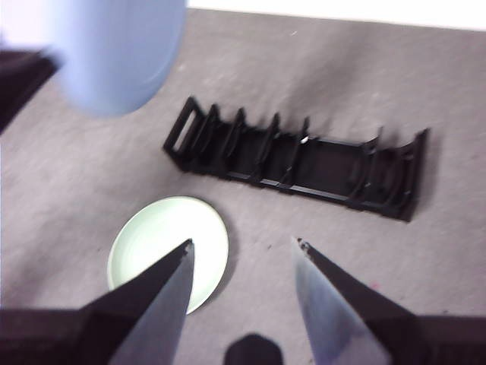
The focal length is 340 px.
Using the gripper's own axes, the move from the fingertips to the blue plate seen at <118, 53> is 8.8 cm left, 6.9 cm up and 13.4 cm forward.
